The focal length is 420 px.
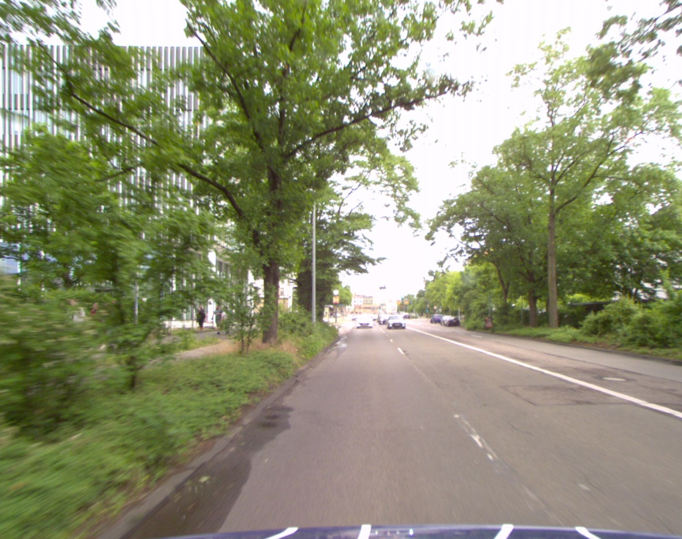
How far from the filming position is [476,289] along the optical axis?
5044cm

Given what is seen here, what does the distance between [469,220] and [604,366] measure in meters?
24.5

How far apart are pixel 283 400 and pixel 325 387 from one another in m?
1.52

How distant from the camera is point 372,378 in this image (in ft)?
32.5

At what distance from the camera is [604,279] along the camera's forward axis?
119 feet

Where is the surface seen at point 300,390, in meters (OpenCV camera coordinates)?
(-0.87, 2.66, 9.00)

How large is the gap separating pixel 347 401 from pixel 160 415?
357 cm

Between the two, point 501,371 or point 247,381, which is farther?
point 501,371

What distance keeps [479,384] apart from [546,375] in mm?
2082

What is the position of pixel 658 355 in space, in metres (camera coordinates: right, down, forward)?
(11.65, 3.13, 14.36)

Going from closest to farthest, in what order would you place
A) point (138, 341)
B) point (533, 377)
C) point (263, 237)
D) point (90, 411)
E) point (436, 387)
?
point (90, 411), point (138, 341), point (436, 387), point (533, 377), point (263, 237)

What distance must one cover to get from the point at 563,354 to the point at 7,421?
15.7 m

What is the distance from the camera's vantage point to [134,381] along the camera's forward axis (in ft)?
21.1

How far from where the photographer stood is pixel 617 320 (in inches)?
727

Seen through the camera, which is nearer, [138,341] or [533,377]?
[138,341]

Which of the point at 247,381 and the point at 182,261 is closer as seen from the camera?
the point at 182,261

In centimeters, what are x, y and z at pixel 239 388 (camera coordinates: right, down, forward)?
(-168, 200, 693)

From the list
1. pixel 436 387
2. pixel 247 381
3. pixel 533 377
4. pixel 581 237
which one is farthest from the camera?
pixel 581 237

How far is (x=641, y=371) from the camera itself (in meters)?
10.6

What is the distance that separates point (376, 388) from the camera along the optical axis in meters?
9.06

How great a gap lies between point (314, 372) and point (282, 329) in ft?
18.4

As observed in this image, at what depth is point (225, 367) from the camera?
8673mm

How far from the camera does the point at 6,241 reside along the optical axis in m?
20.1
